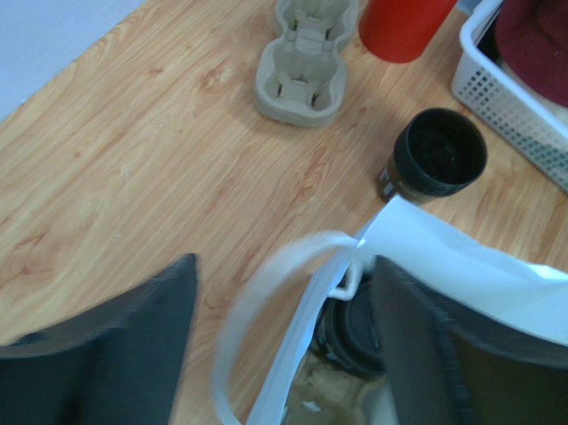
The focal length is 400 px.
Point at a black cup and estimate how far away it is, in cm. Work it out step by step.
Pixel: (436, 164)
Endpoints: (394, 144), (472, 181)
Size in pixels = √((472 - 394)² + (181 - 144)²) = 86 px
True size ≈ 9.3 cm
Depth = focal length × true size / size in pixels = 400 × 9.3 / 86 = 43.3 cm
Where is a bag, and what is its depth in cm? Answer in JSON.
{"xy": [520, 291], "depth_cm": 25.2}
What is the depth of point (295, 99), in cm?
51.2
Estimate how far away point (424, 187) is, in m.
0.409
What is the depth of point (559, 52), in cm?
43.8
